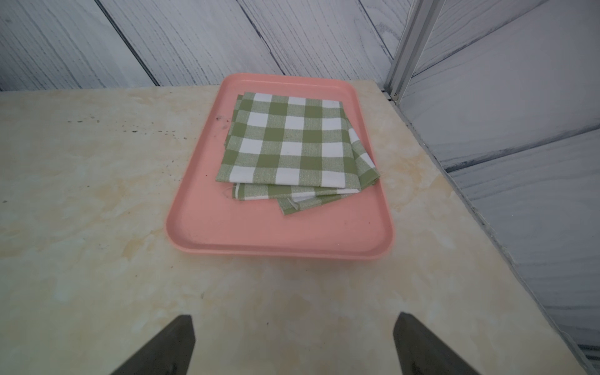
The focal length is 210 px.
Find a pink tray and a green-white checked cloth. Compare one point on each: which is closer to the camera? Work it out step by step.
Pink tray: at (213, 224), depth: about 20.8 cm
Green-white checked cloth: at (301, 133), depth: about 26.8 cm
Comparison: 20.8 < 26.8
Closer: pink tray
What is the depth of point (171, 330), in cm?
8.0
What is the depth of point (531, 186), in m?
0.248
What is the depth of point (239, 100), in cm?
30.8
